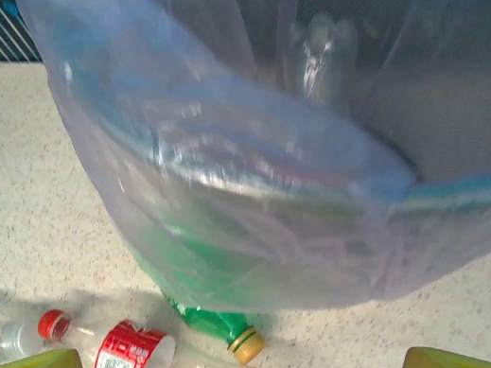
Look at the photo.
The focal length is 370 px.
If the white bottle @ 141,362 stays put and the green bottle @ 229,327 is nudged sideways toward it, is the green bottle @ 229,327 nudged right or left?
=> Left.
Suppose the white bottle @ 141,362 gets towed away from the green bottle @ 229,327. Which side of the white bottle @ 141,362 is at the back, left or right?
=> Right.
